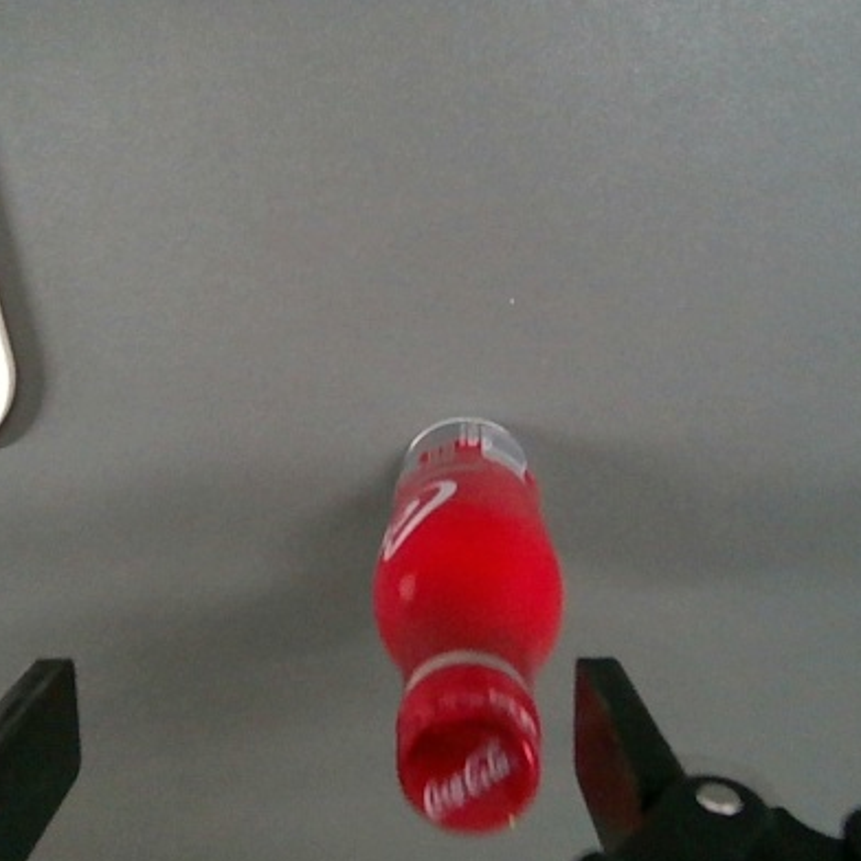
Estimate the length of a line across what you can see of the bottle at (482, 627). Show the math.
True size ≈ 4.4 cm
Opposite edges: (376, 627), (558, 627)
Size in the image = 558 - 376 = 182 px
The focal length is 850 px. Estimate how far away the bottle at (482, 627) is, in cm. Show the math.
Depth = focal length · true size / size in the image = 850 · 4.4 / 182 = 20.5 cm
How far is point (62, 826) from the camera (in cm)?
36.2
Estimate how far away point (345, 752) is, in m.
0.347
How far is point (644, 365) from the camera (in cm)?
31.2
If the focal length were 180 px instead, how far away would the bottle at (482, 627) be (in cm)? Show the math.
Depth = focal length · true size / size in the image = 180 · 4.4 / 182 = 4.4 cm
